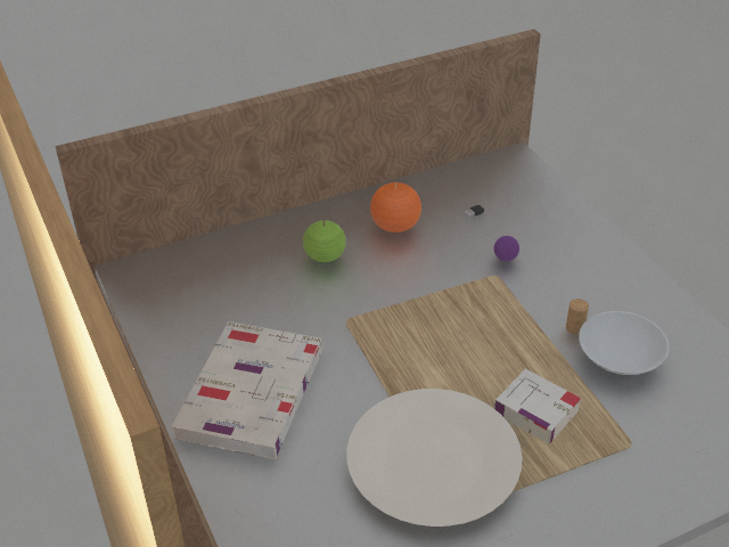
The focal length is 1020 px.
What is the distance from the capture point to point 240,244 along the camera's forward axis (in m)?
1.62

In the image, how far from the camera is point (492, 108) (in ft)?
5.75

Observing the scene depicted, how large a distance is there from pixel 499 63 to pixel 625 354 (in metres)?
0.56

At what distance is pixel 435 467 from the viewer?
1.27 metres

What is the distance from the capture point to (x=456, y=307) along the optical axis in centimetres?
149.6

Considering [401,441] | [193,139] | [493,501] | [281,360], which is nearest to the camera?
[493,501]

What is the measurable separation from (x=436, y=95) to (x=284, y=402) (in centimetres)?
62.1

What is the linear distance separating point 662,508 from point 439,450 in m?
0.28

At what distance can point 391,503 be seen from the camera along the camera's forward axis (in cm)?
121.6

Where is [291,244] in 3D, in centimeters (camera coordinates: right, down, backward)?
(-11.6, -4.6, -161.6)

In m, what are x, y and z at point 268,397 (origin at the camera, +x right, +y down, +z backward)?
(-0.126, 0.162, -1.337)

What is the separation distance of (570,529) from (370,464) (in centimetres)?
25.2

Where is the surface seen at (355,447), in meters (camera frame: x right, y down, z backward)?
(-0.011, 0.218, -1.279)

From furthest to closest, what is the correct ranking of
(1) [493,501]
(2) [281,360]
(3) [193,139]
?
(3) [193,139]
(2) [281,360]
(1) [493,501]

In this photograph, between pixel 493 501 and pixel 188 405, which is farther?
pixel 188 405

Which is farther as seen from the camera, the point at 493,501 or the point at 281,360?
the point at 281,360

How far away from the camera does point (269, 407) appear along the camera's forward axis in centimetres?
132.4

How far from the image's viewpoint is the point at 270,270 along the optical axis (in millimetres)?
1568

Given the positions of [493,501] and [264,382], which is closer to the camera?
[493,501]

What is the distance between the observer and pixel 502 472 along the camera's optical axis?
1.25m

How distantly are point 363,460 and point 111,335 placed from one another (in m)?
0.58

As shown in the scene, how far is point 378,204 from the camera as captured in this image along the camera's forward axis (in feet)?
5.23

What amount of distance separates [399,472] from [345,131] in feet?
2.01
